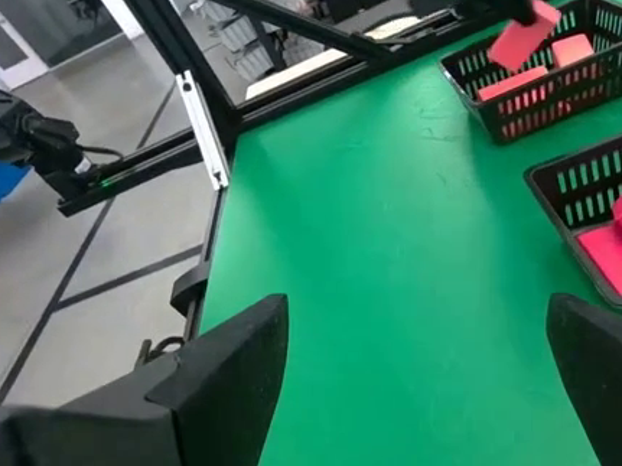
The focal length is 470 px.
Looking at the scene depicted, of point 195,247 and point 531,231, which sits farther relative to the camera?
point 195,247

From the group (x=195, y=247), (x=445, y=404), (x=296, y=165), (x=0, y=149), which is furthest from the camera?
(x=195, y=247)

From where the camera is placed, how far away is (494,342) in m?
0.25

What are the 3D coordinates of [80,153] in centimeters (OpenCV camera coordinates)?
(-30.7, -10.7, 67.3)

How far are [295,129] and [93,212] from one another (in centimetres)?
254.6

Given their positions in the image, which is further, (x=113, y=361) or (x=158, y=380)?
(x=113, y=361)

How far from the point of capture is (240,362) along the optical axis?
79 millimetres

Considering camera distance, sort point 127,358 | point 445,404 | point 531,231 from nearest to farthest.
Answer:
point 445,404
point 531,231
point 127,358

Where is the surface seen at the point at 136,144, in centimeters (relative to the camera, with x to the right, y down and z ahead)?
(-108.6, -55.8, 311.3)

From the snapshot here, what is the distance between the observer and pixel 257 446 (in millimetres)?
89

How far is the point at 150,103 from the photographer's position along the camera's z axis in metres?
3.62

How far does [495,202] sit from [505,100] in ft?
0.26

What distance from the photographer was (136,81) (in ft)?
13.81

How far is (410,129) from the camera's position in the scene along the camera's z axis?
1.481ft

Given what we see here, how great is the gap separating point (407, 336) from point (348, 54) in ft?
1.29

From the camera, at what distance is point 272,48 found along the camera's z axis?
2449mm

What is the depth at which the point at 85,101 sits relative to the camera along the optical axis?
439.9 cm

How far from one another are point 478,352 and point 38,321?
2366mm

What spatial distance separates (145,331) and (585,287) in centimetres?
176.3

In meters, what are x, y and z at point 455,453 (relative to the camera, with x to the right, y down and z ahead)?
(0.071, 0.108, 0.221)

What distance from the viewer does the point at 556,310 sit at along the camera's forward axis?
0.10 metres

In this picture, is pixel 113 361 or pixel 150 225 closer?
pixel 113 361
